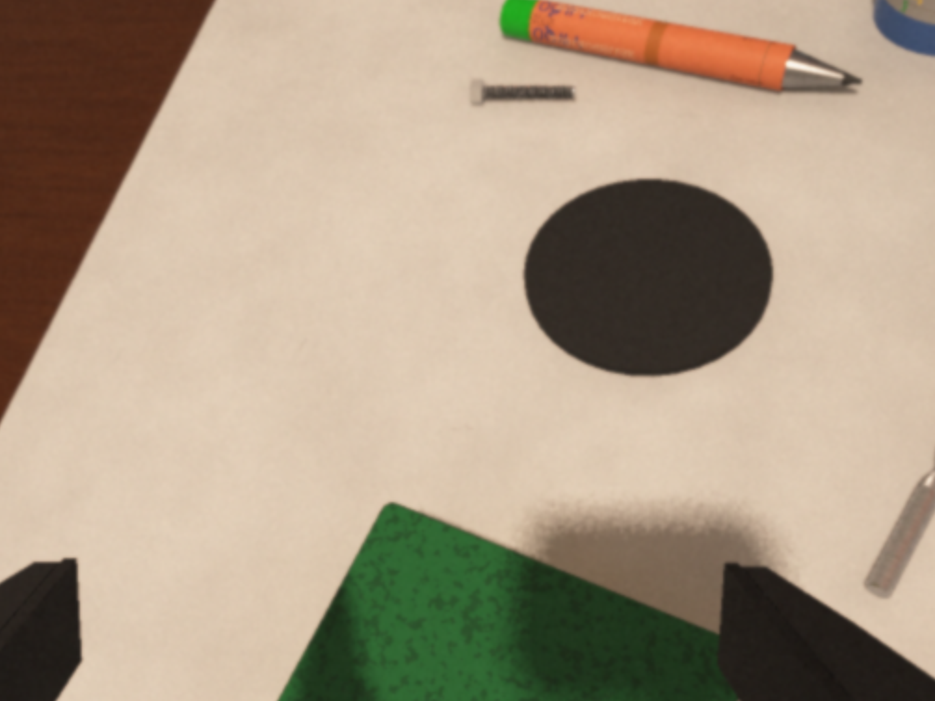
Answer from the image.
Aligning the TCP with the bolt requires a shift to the right.
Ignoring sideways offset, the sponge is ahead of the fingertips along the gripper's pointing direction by 10 cm.
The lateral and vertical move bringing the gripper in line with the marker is 11 cm to the right and 10 cm up.
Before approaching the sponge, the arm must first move 2 cm to the right and 6 cm down.
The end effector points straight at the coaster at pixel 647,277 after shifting 9 cm to the right and 2 cm up.
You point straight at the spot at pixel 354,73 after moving 2 cm to the left and 10 cm up.
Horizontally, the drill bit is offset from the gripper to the right.
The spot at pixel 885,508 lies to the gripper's right.
